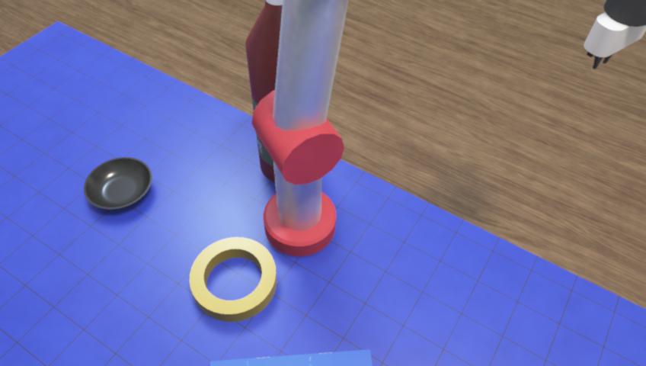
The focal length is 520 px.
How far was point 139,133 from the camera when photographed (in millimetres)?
864

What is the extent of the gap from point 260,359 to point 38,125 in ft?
1.863

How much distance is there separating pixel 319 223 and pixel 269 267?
0.301 ft

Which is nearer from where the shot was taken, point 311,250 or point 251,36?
point 251,36

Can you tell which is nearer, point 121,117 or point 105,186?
point 105,186

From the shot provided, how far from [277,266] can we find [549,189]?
1.433 metres

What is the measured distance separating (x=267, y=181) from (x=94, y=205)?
0.253 m

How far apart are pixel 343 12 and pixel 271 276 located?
1.173 feet

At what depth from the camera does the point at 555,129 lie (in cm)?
203.2

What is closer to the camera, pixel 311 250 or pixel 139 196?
pixel 311 250

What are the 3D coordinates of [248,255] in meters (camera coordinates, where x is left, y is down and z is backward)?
(0.102, 0.100, -0.710)

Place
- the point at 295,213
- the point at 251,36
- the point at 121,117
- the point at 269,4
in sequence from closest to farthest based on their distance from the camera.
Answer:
the point at 269,4 → the point at 251,36 → the point at 295,213 → the point at 121,117

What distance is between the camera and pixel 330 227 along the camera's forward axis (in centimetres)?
71.5

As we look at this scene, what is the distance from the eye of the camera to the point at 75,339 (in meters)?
0.646

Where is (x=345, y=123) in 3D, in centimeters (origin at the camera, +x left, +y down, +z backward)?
(-8.8, -23.2, -203.1)

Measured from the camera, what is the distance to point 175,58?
7.418ft

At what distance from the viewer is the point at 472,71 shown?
224.0cm

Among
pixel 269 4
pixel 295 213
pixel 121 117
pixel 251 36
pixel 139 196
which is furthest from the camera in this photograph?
pixel 121 117

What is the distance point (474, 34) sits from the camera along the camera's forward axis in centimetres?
240.2

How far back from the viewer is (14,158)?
0.825 m

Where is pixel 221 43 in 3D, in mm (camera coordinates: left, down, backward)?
(458, -627, -2329)

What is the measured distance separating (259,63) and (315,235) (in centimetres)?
23.9

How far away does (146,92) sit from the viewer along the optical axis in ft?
3.037
